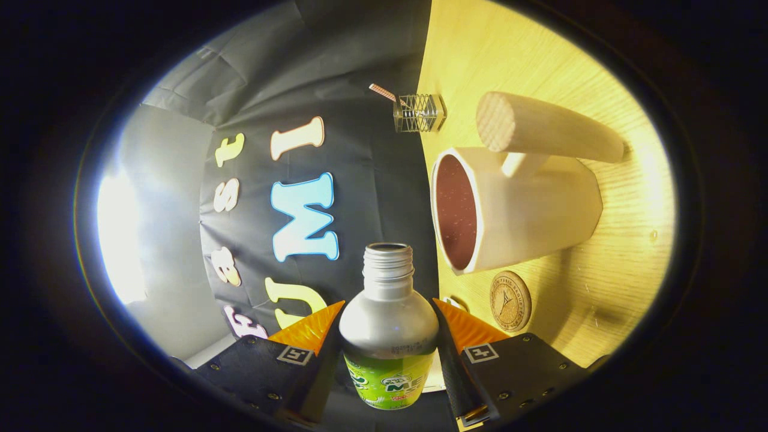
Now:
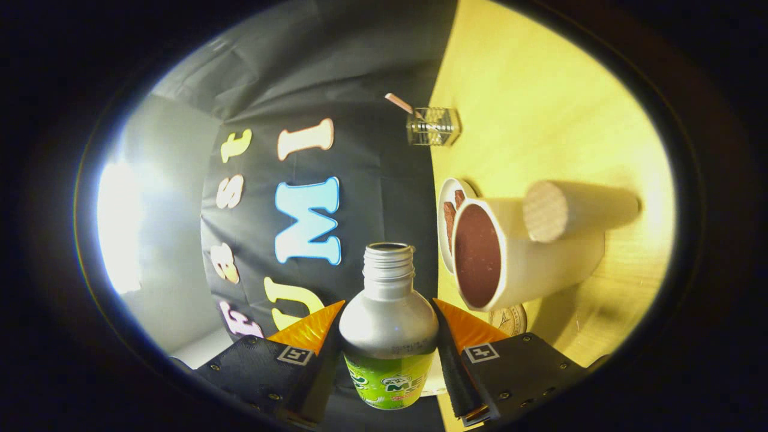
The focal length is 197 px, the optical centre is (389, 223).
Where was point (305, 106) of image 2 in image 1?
[295, 106]
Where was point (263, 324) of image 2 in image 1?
[267, 326]
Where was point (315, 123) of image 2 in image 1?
[306, 122]
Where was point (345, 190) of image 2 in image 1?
[339, 184]
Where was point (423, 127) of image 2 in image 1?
[409, 114]
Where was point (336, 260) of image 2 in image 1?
[334, 255]
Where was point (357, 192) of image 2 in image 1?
[351, 186]
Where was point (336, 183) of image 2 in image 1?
[330, 179]
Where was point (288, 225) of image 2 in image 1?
[285, 224]
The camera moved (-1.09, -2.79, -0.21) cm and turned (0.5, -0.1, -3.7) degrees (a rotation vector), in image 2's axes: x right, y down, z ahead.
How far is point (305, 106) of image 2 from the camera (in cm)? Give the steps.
In image 1: (295, 106)
Lens distortion: too large to triangulate
Estimated depth ≈ 68.6 cm
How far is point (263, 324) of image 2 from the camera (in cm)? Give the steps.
In image 1: (267, 326)
Lens distortion: too large to triangulate
Estimated depth ≈ 68.1 cm
